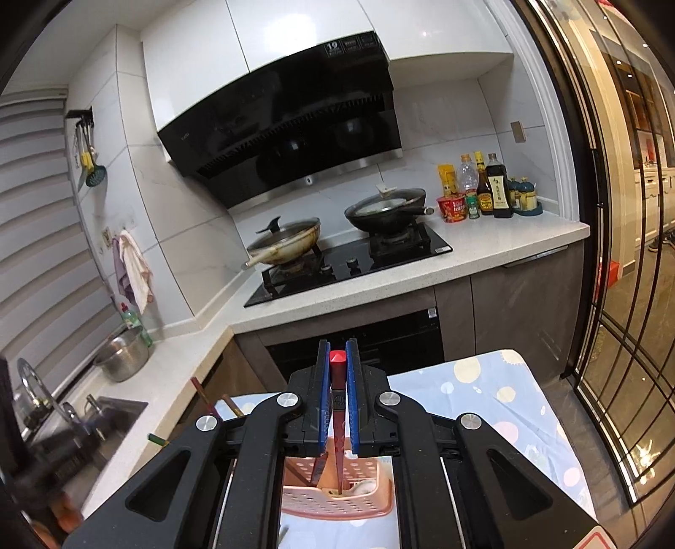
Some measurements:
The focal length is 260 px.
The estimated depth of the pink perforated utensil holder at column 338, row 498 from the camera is 0.207 meters.
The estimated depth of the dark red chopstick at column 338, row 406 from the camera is 0.111 meters.
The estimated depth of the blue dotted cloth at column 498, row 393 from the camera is 0.356 meters.
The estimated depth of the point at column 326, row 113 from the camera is 0.828 meters.
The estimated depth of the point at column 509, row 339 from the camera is 0.796 meters.
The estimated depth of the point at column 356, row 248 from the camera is 1.114 meters.
